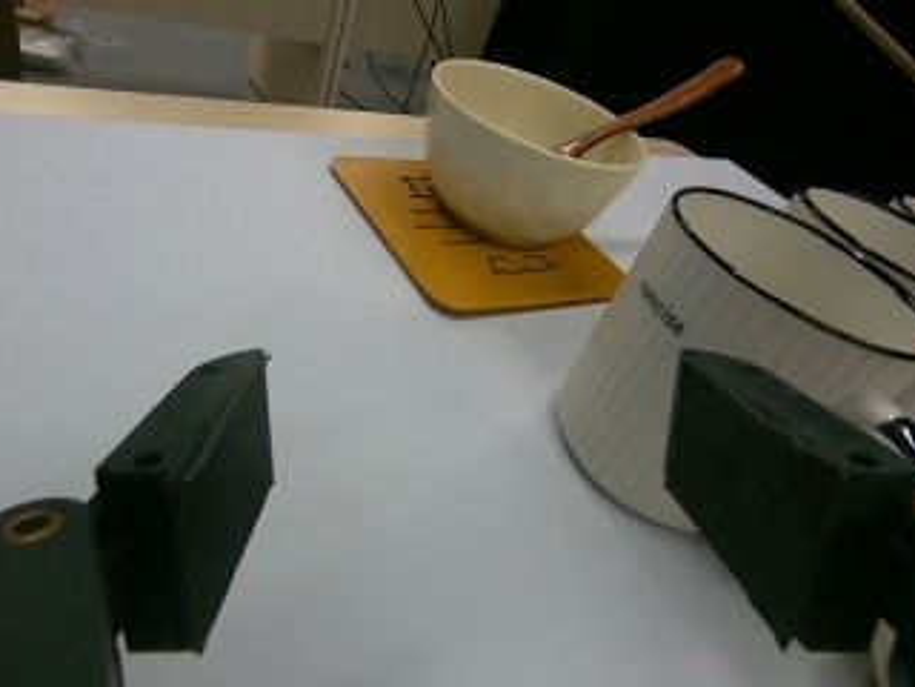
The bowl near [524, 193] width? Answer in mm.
About 99 mm, judging by the image.
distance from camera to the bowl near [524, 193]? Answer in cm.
That's 29.5 cm.
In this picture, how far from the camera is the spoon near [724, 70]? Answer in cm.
About 34.6 cm.
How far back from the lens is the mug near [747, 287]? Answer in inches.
The mug near [747, 287] sits about 6.6 in away.
